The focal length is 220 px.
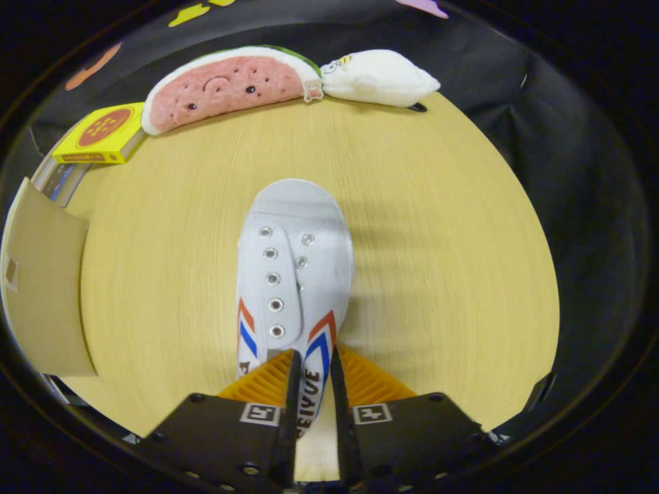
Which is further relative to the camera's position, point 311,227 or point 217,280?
point 217,280

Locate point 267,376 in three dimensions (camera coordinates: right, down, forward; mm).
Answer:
(-33, 80, 97)

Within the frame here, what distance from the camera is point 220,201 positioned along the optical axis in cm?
21.2

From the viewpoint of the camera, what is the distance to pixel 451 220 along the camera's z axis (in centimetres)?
22.1

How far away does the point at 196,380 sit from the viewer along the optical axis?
130 mm

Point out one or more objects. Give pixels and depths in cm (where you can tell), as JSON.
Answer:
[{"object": "yellow box", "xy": [102, 134]}, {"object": "storage box", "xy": [44, 288]}, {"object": "white plush", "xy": [381, 77]}, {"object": "white canvas shoe", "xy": [294, 267]}, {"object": "watermelon-slice plush", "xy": [226, 86]}, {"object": "wooden table", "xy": [425, 274], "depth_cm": 19.3}]

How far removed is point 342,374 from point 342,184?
0.650 ft

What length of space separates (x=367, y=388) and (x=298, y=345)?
5.3 centimetres

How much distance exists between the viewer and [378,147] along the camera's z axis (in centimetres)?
25.4

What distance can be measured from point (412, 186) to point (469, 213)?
0.083m

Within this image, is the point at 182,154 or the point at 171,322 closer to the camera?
the point at 171,322

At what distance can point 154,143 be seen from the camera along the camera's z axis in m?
0.254

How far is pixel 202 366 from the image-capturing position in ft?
0.451

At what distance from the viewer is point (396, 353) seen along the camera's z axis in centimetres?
16.0

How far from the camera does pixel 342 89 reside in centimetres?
23.7

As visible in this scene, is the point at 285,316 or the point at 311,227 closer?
the point at 285,316

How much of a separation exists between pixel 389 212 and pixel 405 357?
159 millimetres

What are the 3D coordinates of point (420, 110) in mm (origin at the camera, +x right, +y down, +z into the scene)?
(164, -279, 294)
